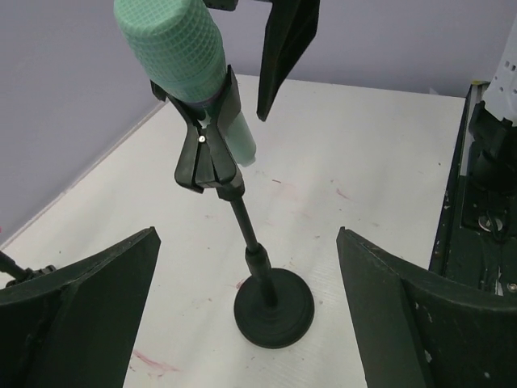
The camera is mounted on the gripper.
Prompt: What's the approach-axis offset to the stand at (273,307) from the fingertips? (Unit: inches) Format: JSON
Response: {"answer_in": 3.0}

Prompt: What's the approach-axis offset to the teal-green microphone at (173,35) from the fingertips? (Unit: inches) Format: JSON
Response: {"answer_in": 2.8}

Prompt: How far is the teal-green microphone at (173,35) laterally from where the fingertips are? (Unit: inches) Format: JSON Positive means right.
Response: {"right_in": -1.4}

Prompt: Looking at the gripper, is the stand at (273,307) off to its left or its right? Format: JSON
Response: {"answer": "right"}

